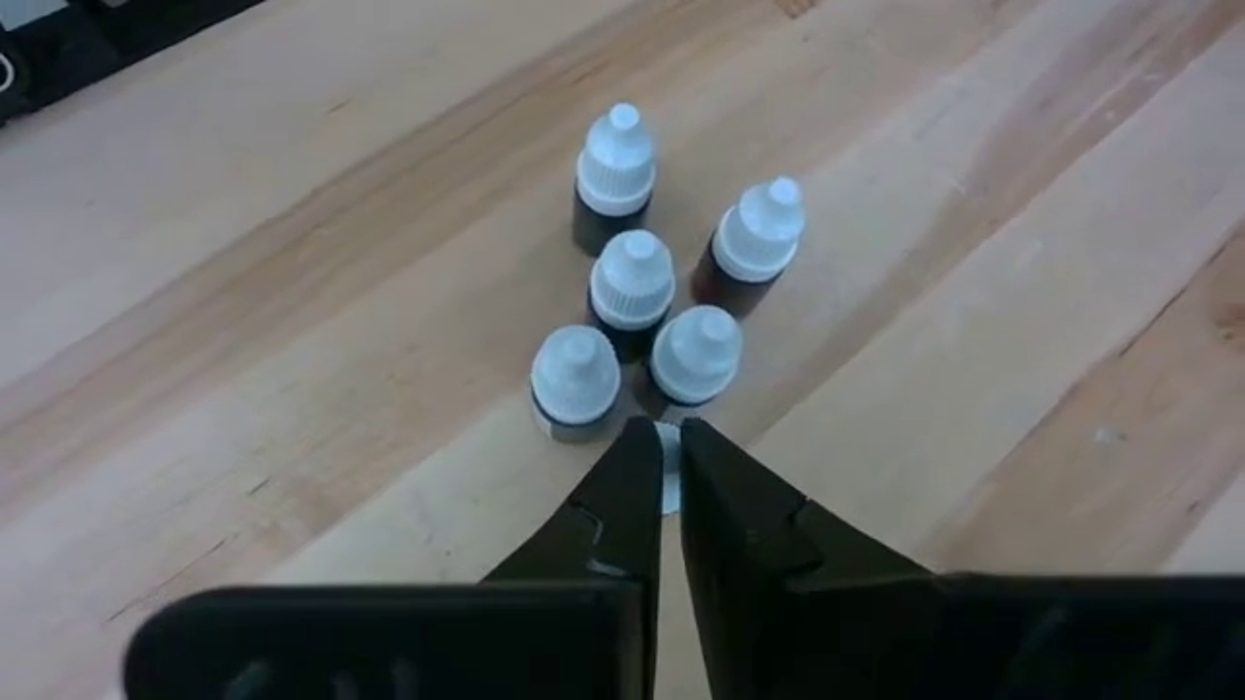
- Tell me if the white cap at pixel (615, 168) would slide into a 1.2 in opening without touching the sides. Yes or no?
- Yes
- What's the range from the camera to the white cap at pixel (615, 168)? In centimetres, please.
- Around 13.2 cm
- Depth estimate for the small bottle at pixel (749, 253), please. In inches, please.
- Around 5.3 in
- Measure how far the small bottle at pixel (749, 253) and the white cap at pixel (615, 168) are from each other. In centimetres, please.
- Around 3.3 cm
